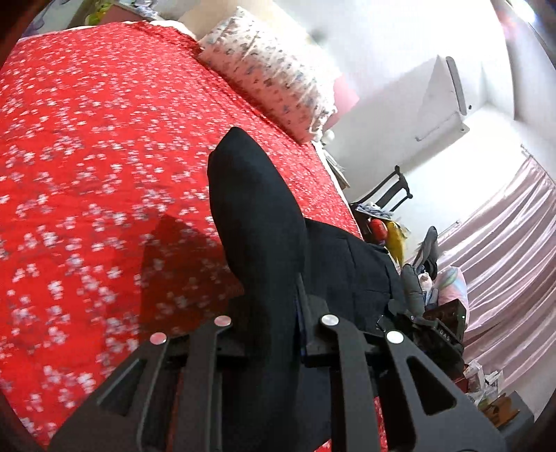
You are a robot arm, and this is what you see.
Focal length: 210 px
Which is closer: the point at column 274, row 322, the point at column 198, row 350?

the point at column 198, row 350

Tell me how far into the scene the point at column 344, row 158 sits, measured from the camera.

1908 mm

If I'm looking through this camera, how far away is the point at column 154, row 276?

149 mm

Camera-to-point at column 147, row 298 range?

134 mm

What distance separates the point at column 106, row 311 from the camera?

101 mm

